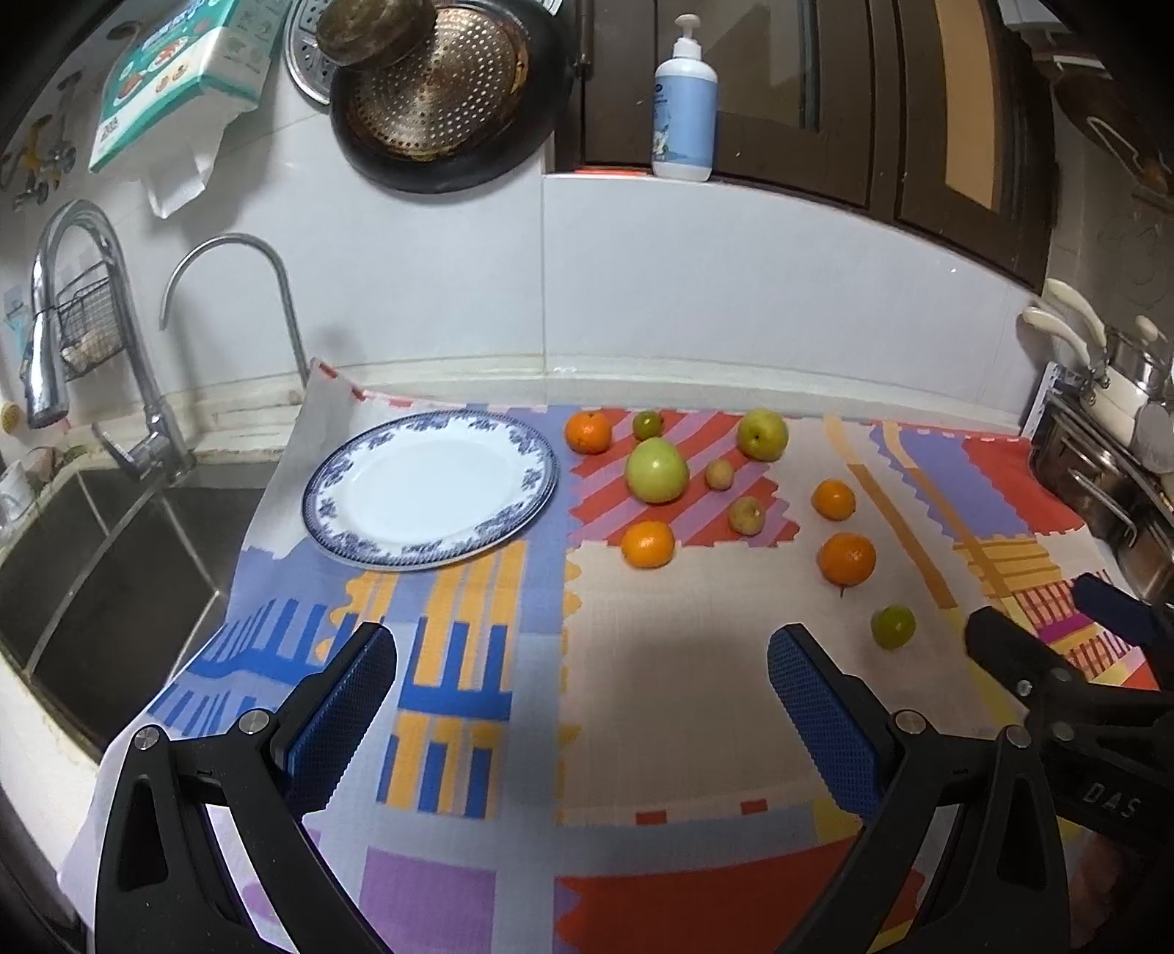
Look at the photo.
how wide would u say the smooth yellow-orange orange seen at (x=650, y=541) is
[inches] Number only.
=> 1.4
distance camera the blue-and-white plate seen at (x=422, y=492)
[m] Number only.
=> 0.361
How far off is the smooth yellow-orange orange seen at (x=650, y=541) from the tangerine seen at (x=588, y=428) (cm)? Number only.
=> 14.3
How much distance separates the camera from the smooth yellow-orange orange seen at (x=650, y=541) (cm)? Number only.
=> 29.0
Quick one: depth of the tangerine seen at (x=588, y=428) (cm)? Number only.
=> 39.5
